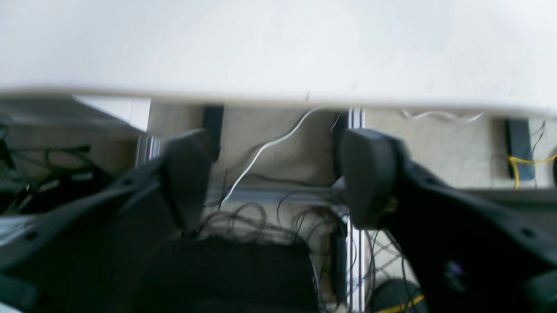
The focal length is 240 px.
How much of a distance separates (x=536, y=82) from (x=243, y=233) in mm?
902

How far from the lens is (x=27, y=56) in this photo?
20.8 cm

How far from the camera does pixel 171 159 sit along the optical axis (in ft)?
0.273

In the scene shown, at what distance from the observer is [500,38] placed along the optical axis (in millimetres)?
180

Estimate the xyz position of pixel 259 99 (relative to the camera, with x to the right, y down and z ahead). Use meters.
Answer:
(-0.019, -0.048, 0.189)

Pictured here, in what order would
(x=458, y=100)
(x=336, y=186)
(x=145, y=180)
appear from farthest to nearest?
(x=336, y=186), (x=458, y=100), (x=145, y=180)

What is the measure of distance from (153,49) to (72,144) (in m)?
1.064

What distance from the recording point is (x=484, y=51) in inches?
7.07

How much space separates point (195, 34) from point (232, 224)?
83.7 cm

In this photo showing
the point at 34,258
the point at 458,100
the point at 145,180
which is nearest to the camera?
the point at 34,258

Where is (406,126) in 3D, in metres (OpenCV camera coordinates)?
(0.531, -0.140, 1.017)

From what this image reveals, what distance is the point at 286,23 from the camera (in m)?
0.192

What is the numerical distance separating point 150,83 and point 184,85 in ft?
0.095

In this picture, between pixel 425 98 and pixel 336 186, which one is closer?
pixel 425 98

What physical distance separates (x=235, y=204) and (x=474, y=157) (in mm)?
1021

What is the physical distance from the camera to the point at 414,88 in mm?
181

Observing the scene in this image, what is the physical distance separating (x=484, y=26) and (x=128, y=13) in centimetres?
29.3

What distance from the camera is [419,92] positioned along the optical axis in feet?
0.594

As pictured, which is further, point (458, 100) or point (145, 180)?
point (458, 100)

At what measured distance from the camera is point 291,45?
0.622 feet

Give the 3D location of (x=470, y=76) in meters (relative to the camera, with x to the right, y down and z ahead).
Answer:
(0.143, -0.063, 0.179)

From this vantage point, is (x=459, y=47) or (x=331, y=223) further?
(x=331, y=223)

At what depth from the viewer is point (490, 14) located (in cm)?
18.2
